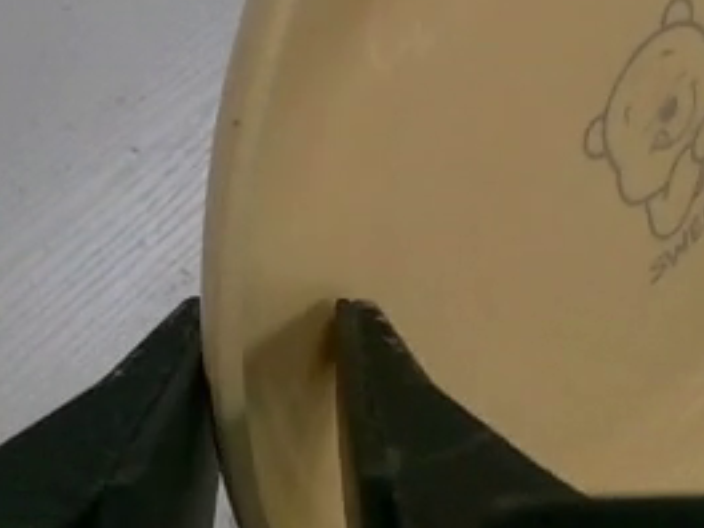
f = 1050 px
Q1. Which is closer to the camera if you compare the spot at x=228, y=225 and the spot at x=420, y=465?
A1. the spot at x=420, y=465

Q2. Is the spot at x=153, y=166 further back in the scene than the spot at x=380, y=478? Return a boolean.
A2. true

Q3. Let me know the depth of the spot at x=694, y=17. Roughly is fine.
A3. 0.17 m

Q4. Give me the depth of the spot at x=532, y=92. Roughly is fine.
A4. 0.16 m

Q5. What's the straight distance from the spot at x=153, y=166 over to the spot at x=694, y=17? Roughly is fine.
A5. 0.25 m

Q6. What's the z-distance of the spot at x=390, y=81 from the camera? Roughly is fine.
A6. 0.14 m

Q7. Based on this photo, what's the distance between the spot at x=420, y=465 and the spot at x=390, y=81? Roughly is fine.
A7. 0.07 m

Q8. How far is the spot at x=532, y=92 away from the spot at x=228, y=225? Roughly is fine.
A8. 0.07 m

